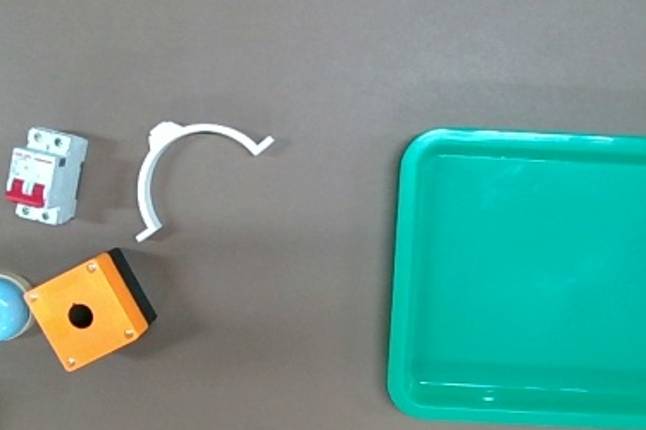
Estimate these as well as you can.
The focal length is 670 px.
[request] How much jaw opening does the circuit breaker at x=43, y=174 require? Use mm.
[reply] ~58 mm
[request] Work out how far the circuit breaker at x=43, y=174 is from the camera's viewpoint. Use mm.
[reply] ~543 mm
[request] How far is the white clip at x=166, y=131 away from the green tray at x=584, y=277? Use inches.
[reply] ~15.7 in
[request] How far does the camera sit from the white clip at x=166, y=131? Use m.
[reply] ~0.584 m
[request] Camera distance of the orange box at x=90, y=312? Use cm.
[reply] ~57.4 cm
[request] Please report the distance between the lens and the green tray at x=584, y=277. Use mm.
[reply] ~609 mm
